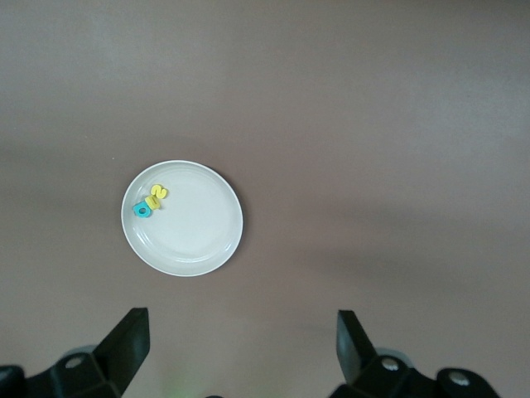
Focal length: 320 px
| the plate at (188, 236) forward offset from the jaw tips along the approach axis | 38.7 centimeters |
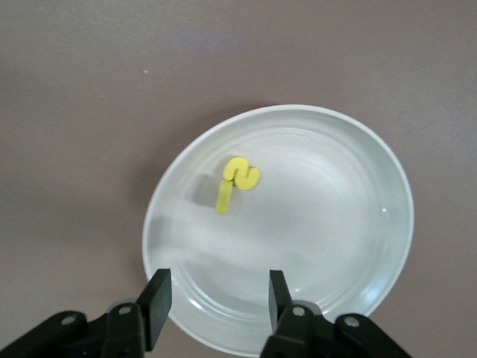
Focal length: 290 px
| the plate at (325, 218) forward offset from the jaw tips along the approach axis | 6.9 centimeters |
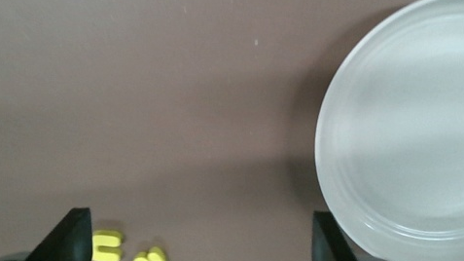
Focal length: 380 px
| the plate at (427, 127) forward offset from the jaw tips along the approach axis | 10.3 centimeters |
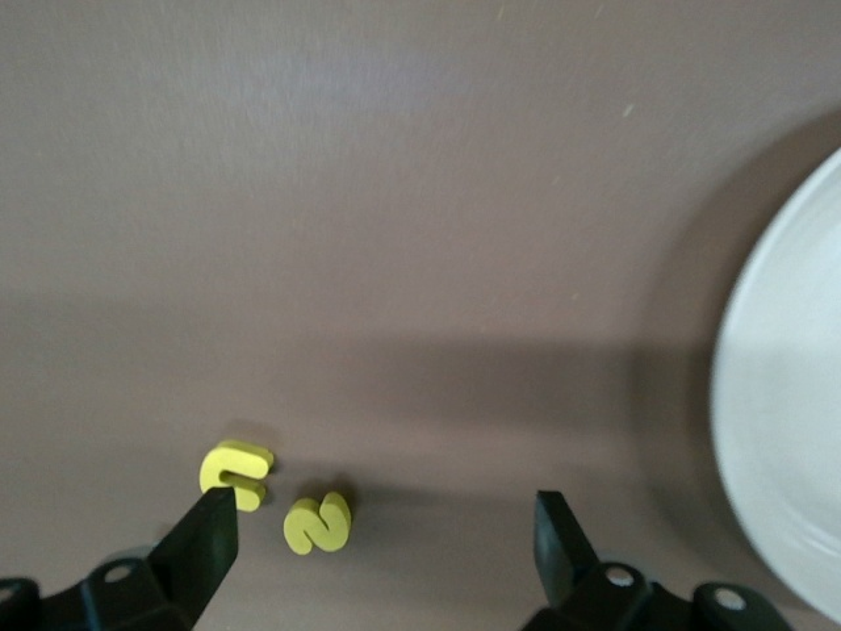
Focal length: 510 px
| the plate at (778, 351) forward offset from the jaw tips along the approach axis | 1.8 centimeters |
